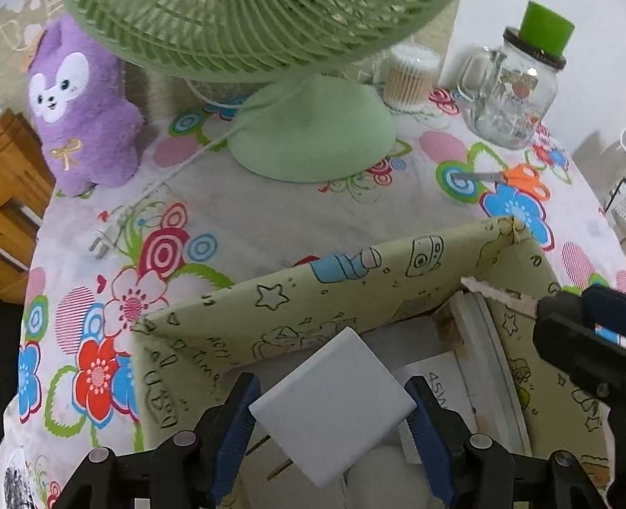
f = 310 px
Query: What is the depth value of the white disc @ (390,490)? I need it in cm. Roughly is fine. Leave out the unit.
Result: 13
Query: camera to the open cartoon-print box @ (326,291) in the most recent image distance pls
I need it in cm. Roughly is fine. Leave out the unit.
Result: 12
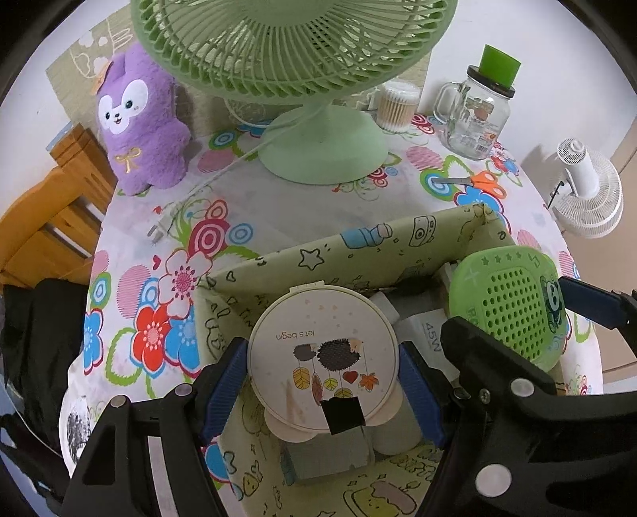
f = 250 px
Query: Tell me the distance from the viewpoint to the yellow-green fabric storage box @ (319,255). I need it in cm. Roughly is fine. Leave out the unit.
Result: 12
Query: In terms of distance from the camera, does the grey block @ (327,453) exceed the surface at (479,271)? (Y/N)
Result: Y.
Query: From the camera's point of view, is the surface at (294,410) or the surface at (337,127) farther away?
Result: surface at (337,127)
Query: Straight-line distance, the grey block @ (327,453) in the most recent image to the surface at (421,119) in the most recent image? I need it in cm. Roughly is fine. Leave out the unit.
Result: 47
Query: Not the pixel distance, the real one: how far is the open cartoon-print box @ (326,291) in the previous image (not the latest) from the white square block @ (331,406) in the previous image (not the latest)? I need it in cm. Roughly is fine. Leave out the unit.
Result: 5
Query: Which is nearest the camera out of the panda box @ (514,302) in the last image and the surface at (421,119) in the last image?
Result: panda box @ (514,302) in the last image
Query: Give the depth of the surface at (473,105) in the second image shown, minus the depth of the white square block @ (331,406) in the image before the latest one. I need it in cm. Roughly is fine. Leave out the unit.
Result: 12
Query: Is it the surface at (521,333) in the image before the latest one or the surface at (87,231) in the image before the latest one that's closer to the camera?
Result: surface at (521,333) in the image before the latest one
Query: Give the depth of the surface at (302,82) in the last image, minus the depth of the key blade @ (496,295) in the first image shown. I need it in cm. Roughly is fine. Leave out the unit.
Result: 3
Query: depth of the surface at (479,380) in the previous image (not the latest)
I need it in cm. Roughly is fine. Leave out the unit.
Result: 14
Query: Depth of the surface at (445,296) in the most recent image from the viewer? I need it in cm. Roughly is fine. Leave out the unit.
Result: 17
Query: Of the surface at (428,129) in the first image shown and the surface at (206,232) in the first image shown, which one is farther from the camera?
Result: surface at (428,129) in the first image shown
